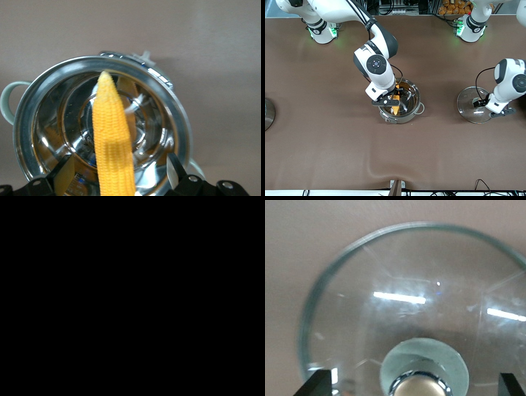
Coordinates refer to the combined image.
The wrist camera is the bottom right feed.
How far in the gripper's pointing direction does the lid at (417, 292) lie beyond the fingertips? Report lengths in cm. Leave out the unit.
8.4
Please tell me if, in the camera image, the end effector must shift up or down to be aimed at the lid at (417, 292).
up
